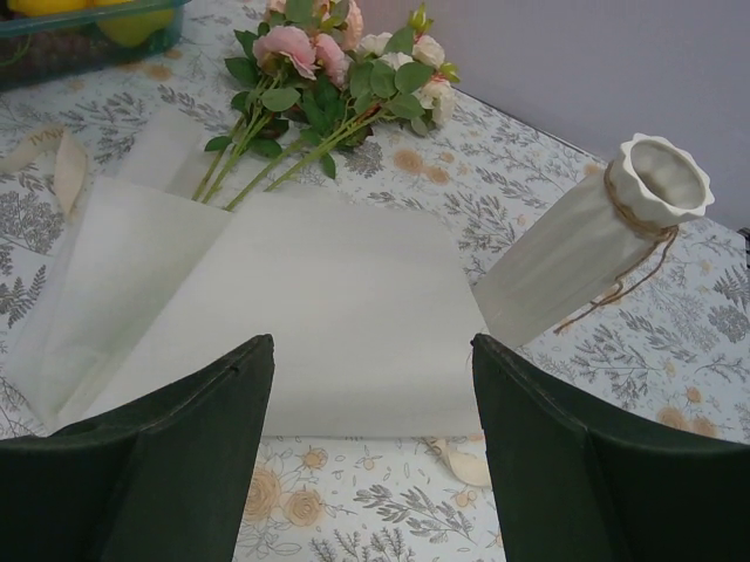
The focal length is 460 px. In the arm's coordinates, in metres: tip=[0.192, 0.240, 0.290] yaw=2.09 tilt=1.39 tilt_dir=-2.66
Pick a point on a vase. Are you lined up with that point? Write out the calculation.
Vase: pixel (605, 227)
Where the gripper would land if lowered straight down: (297, 467)
Error right in the picture ≈ 0.182 m
Error up in the picture ≈ 0.135 m
Picture right, in the arm's axes = (cos(yaw), sin(yaw)) = (cos(2.09), sin(2.09)) = (-0.496, 0.868)
Picture up, in the arm's axes = (-sin(yaw), cos(yaw)) = (-0.868, -0.496)
Move = error right * picture right + error up * picture up = 0.182 * (-0.496, 0.868) + 0.135 * (-0.868, -0.496) = (-0.207, 0.091) m
Target = tip + move = (0.192, 0.240) + (-0.207, 0.091) = (-0.015, 0.331) m
Distance to move = sqrt((-0.207)^2 + 0.091^2) = 0.226 m
Lined up (within 0.02 m)? 0.226 >= 0.02, so no
